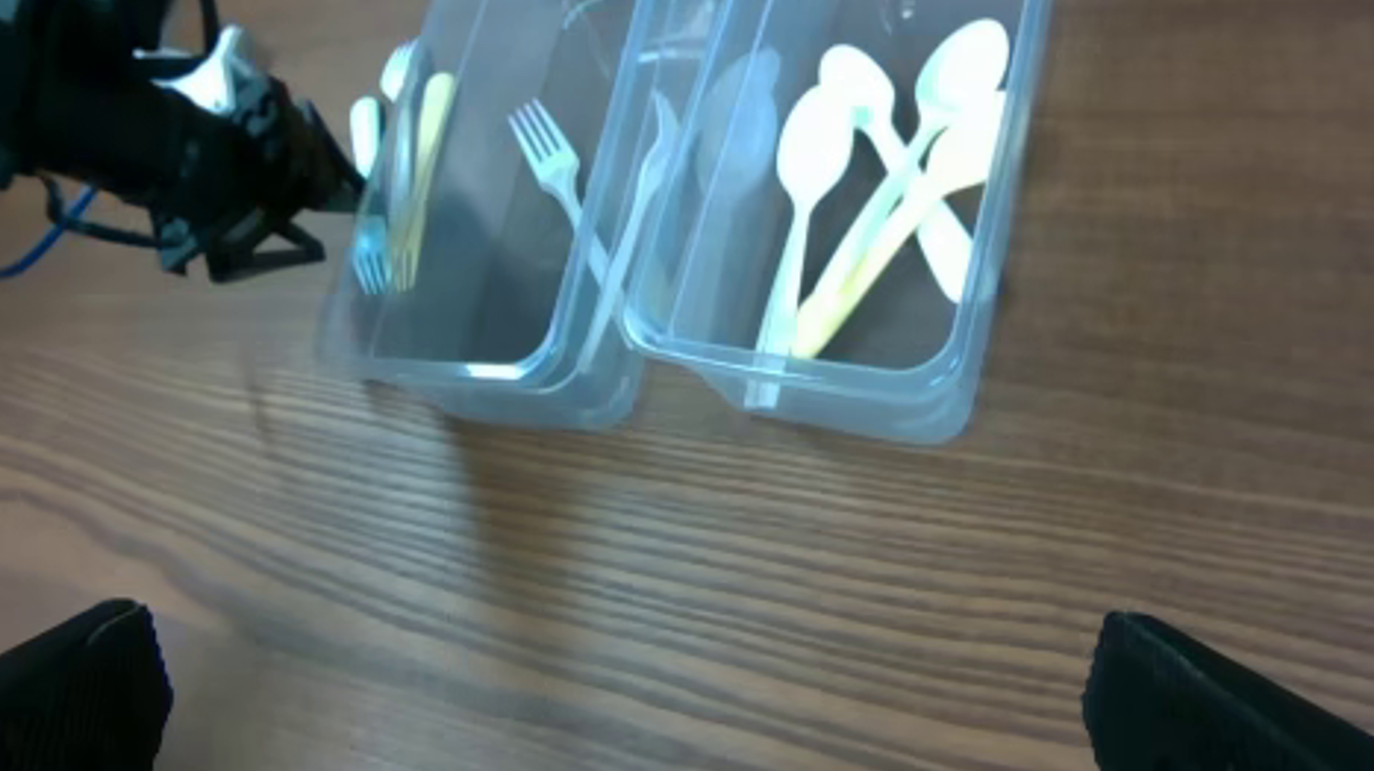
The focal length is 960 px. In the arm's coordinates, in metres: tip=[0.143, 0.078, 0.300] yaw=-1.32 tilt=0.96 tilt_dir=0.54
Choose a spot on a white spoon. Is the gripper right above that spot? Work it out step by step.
White spoon: at (819, 133)
Going straight down, the gripper lands at: (940, 759)
Gap right in the picture ≈ -0.018 m
Gap up in the picture ≈ 0.282 m
Picture right, in the arm's axes = (cos(yaw), sin(yaw)) = (cos(-1.32), sin(-1.32)) = (0.248, -0.969)
Picture up, in the arm's axes = (-sin(yaw), cos(yaw)) = (0.969, 0.248)
Move = gap right × picture right + gap up × picture up = -0.018 × (0.248, -0.969) + 0.282 × (0.969, 0.248) = (0.269, 0.087) m
New position = tip + move = (0.143, 0.078) + (0.269, 0.087) = (0.412, 0.165) m
Distance to move = √(0.269² + 0.087²) = 0.283 m
Lined up (within 0.02 m)? 0.283 ≥ 0.02, so no
